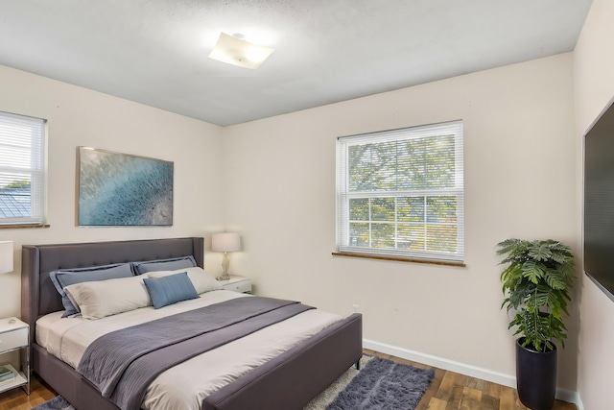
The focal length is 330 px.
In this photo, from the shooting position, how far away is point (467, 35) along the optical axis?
2.31m

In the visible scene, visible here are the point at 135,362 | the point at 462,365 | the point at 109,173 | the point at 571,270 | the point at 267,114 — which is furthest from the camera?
the point at 267,114

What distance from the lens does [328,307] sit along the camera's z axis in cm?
378

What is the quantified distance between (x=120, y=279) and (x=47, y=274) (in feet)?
1.93

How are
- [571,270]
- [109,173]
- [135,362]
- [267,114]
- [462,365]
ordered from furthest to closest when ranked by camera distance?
[267,114]
[109,173]
[462,365]
[571,270]
[135,362]

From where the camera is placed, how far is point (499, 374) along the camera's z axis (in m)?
2.77

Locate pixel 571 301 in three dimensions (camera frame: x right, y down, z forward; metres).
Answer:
(1.94, 0.70, 2.43)

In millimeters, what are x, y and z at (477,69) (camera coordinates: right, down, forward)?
(1468, -1166, 2863)

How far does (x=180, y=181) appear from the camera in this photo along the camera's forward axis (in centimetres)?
422

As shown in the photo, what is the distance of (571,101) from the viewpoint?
2.53 m

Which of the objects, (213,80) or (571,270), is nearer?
(571,270)

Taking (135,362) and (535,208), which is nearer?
(135,362)

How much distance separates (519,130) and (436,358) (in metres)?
2.14

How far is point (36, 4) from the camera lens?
6.53 ft

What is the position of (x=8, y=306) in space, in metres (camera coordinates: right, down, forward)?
(-2.57, 0.87, 2.85)

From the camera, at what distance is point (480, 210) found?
2895 mm

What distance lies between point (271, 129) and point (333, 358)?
2879 millimetres

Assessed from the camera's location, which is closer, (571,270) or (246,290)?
(571,270)

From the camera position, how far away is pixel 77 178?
3.27 metres

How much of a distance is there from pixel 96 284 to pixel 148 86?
191 centimetres

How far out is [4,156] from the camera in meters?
2.85

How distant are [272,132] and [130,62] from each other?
1864 millimetres

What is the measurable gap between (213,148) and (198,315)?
2.59 metres
